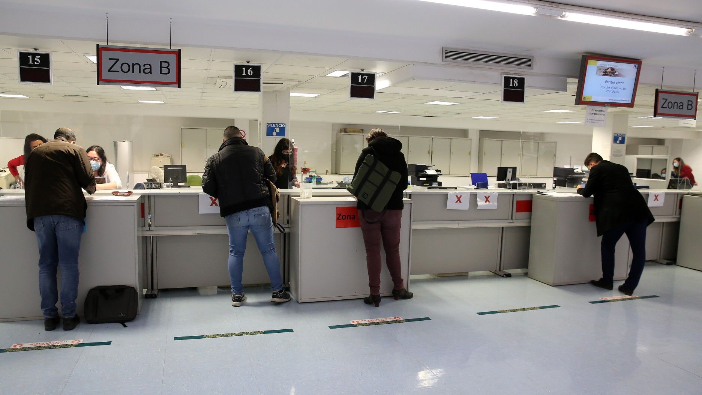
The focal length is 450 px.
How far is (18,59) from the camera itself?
5.04m

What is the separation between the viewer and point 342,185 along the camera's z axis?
800 centimetres

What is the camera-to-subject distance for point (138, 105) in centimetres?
1070

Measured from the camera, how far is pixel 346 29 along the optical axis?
15.9 feet

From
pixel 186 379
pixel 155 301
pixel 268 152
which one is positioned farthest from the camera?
pixel 268 152

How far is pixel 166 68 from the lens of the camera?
448cm

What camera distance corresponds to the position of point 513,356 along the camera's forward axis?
3.12 metres

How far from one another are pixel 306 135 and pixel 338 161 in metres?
0.94

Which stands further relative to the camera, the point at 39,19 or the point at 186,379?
the point at 39,19

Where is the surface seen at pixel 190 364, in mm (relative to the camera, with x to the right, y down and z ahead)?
(-1019, 1058, 2863)

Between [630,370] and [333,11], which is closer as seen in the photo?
[630,370]

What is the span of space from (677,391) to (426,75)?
13.8 ft

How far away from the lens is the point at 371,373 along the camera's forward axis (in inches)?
111

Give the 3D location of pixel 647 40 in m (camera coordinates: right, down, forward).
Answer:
(3.30, -1.74, 5.01)

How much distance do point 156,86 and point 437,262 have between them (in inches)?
138

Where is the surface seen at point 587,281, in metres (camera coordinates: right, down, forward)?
(2.62, 0.94, 5.01)

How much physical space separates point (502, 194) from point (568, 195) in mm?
692

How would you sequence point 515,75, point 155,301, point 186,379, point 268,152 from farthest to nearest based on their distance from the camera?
point 268,152, point 515,75, point 155,301, point 186,379

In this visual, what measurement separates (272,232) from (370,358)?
57.6 inches

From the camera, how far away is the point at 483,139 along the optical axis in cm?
1249

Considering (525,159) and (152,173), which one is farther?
(525,159)

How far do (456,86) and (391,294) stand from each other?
353 cm

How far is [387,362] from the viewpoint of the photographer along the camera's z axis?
9.71ft
